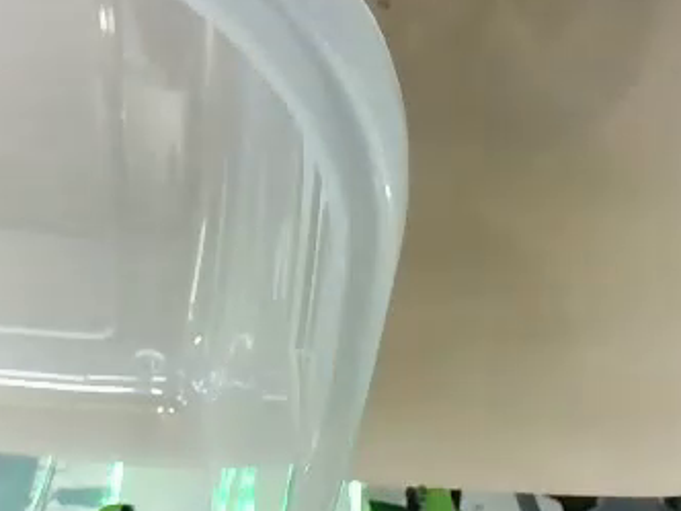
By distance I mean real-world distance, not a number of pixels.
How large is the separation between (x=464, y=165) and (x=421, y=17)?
4.1 centimetres

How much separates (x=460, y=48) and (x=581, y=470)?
179mm

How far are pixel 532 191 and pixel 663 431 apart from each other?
0.127 metres

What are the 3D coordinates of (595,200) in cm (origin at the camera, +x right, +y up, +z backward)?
(6.8, 1.6, -19.1)

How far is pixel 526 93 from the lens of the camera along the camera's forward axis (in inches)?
6.74

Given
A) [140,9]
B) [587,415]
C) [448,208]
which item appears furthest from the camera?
[587,415]

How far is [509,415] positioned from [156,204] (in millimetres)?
142

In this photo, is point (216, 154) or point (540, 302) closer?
point (216, 154)

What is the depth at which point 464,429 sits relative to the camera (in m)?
0.253

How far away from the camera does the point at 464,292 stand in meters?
0.211

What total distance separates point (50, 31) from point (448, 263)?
0.119 meters

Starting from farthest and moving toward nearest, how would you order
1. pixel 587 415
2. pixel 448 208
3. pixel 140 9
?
pixel 587 415 → pixel 448 208 → pixel 140 9

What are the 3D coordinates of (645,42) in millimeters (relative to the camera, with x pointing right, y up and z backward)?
(72, 52, -161)

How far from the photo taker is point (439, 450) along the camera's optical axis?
0.260 meters

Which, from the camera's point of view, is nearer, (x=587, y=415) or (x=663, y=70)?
(x=663, y=70)

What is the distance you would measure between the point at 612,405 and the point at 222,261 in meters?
0.147

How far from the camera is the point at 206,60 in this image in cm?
15.5

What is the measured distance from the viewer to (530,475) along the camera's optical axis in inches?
10.70

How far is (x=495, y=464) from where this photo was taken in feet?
0.873

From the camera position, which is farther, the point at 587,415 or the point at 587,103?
the point at 587,415

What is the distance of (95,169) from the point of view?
169 mm

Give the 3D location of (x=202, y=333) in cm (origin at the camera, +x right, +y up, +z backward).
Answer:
(-3.7, -2.1, -19.9)

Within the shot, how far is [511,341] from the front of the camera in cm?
22.5
